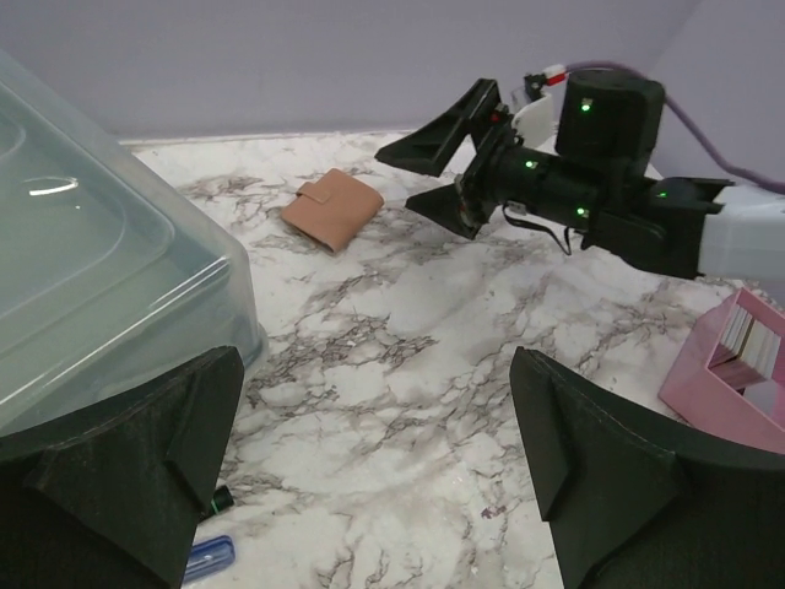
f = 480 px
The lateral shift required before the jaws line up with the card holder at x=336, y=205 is 0.061m to the left.
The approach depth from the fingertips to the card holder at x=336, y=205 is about 0.351m.
